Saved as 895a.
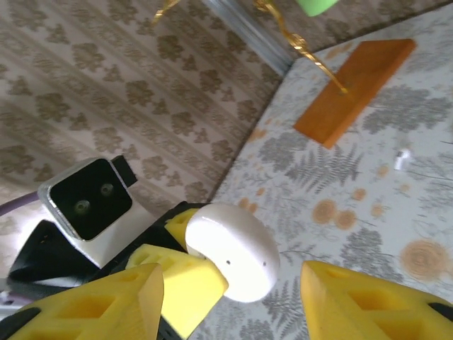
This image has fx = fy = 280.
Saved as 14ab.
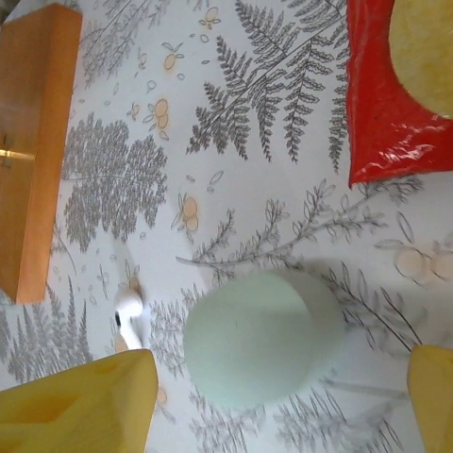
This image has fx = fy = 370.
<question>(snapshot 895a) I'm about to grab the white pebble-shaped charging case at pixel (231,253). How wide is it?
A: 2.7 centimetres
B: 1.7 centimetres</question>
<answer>A</answer>
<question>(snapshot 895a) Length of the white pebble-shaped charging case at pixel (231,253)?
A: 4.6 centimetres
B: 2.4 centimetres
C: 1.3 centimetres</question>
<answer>A</answer>
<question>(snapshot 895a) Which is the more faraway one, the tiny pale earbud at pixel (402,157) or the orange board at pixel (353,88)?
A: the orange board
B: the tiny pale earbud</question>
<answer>A</answer>
